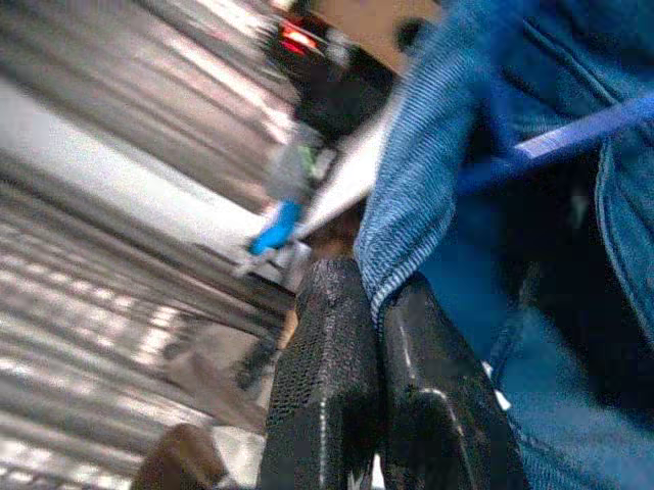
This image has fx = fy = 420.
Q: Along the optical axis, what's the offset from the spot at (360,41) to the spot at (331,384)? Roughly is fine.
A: -39 inches.
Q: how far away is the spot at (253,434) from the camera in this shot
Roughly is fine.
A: 44 inches.
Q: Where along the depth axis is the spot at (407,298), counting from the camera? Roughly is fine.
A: 3 inches.
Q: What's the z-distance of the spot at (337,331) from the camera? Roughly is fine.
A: 3 inches.
